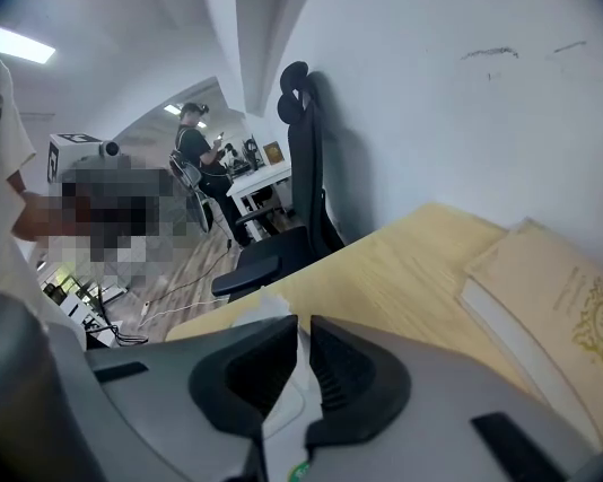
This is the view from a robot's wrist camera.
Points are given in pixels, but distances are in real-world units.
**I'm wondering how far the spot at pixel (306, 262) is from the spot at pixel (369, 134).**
Looks like 21.9 in.

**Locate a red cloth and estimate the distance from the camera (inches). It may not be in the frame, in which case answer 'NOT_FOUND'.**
NOT_FOUND

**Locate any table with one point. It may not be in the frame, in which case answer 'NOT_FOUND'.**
(400, 279)

